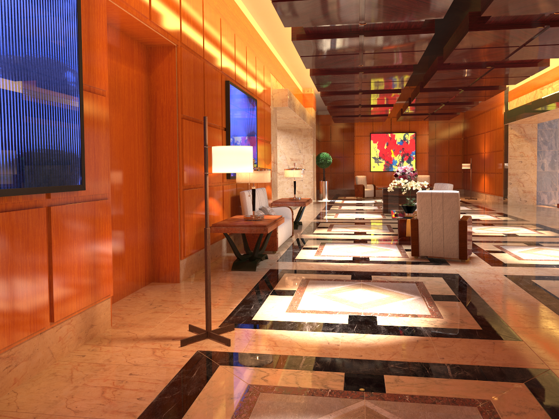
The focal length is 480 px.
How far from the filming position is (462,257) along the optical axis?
6429mm

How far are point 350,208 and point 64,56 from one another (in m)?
12.9

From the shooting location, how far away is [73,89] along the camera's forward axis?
3240 mm

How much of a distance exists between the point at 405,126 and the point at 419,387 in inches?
774

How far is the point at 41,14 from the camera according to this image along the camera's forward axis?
2.92 metres

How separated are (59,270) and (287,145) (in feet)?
48.1

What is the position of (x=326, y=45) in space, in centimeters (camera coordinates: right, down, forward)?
(76, -236, 789)

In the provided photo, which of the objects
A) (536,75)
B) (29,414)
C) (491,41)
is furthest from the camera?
(536,75)

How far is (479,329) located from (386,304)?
0.92 metres

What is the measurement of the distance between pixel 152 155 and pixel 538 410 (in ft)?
14.1

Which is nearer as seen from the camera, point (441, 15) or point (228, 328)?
point (228, 328)

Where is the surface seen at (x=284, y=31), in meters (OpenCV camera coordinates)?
(0.11, -3.35, 10.24)

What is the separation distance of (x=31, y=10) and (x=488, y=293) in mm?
4589

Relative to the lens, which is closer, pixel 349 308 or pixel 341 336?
pixel 341 336

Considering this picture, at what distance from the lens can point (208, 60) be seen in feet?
20.8

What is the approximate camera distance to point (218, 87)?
6768 mm

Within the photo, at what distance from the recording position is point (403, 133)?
21419 millimetres

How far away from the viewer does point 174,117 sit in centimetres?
535

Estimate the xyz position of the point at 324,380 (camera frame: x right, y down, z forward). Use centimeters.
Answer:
(27, 114, 289)

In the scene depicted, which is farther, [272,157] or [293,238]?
[272,157]

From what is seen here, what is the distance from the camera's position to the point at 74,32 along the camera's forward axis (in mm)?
3255

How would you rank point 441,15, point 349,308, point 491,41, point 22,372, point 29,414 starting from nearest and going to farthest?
point 29,414 < point 22,372 < point 349,308 < point 441,15 < point 491,41

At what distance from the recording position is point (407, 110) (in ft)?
55.1
